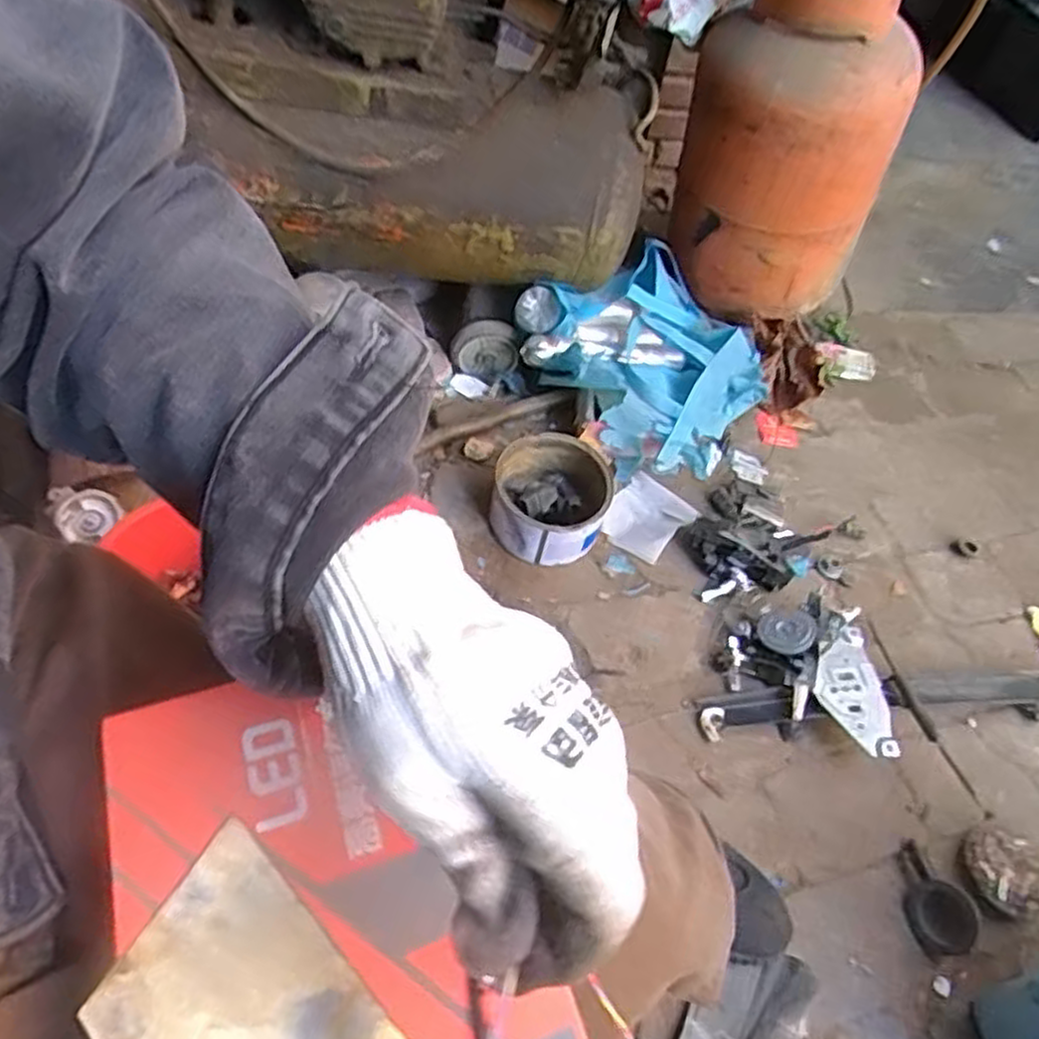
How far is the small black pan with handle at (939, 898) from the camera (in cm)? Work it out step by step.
Edges: (898, 853), (974, 947)
Physical size ≈ 12.4 cm
Size in pixels = √((974 - 898)² + (947 - 853)²) = 121 px
Focal length ≈ 780 px
Distance = focal length · physical size / size in pixels = 780 · 12.4 / 121 = 79.9 cm
